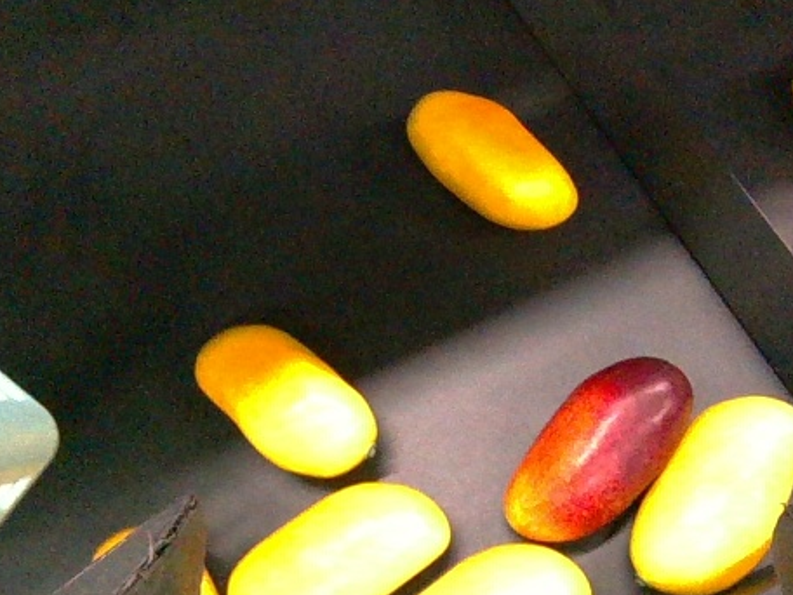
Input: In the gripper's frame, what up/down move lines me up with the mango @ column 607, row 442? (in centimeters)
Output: 13.7 centimetres down
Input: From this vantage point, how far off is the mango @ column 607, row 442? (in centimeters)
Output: Approximately 34.8 centimetres
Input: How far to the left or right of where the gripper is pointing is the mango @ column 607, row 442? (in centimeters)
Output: 8.0 centimetres to the right
